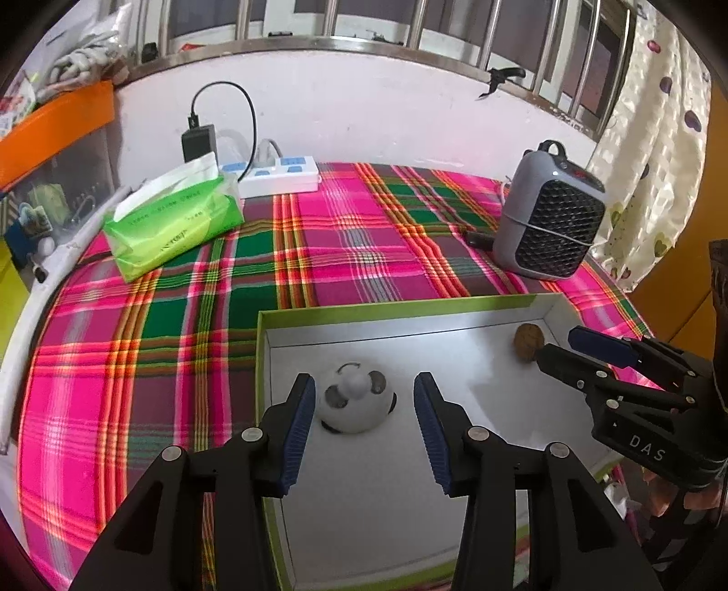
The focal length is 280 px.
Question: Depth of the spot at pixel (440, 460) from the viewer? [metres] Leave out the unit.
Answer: 0.075

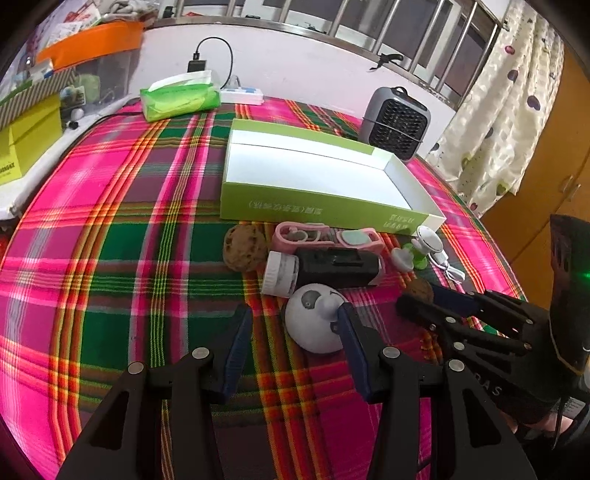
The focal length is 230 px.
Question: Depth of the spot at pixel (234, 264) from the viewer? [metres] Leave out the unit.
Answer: 0.137

